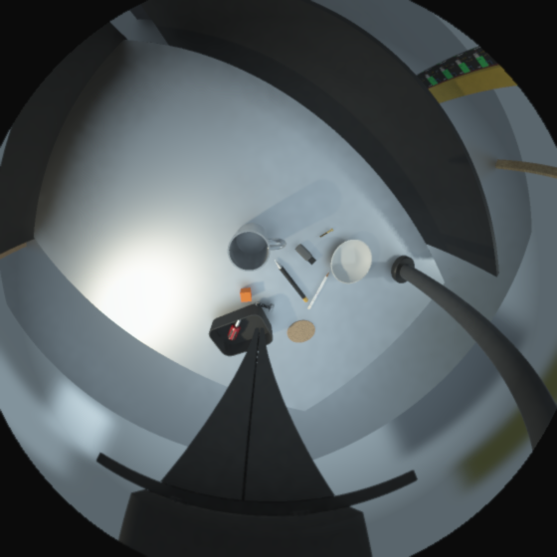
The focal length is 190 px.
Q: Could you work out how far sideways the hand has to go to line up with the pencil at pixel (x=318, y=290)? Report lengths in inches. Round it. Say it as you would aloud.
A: right five inches
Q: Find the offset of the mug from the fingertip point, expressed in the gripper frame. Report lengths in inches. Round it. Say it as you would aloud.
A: left two inches, up zero inches, forward thirteen inches
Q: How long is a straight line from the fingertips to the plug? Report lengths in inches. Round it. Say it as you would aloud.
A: thirteen inches
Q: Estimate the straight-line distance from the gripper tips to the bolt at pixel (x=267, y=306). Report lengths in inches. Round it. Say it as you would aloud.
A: fourteen inches
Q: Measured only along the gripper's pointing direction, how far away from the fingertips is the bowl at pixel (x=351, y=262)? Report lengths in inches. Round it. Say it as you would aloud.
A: fourteen inches
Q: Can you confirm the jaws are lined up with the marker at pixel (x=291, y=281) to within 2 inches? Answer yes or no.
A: no
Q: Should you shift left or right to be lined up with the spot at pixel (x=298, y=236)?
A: right
